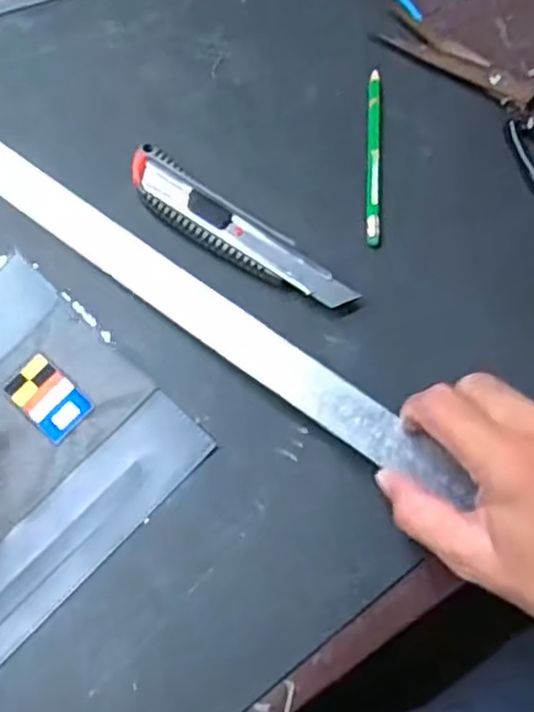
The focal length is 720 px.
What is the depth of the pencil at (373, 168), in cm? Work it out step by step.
Edges: (374, 69), (372, 248)
Physical size across the view: about 11.8 cm
Size in the image = sqrt((374 - 372)^2 + (248 - 69)^2) = 179 px
Depth = focal length * physical size / size in the image = 720 * 11.8 / 179 = 47.5 cm
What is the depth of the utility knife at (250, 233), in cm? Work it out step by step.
Edges: (130, 165), (341, 308)
Physical size across the view: about 15.8 cm
Size in the image = sqrt((341 - 130)^2 + (308 - 165)^2) = 255 px
Depth = focal length * physical size / size in the image = 720 * 15.8 / 255 = 44.6 cm
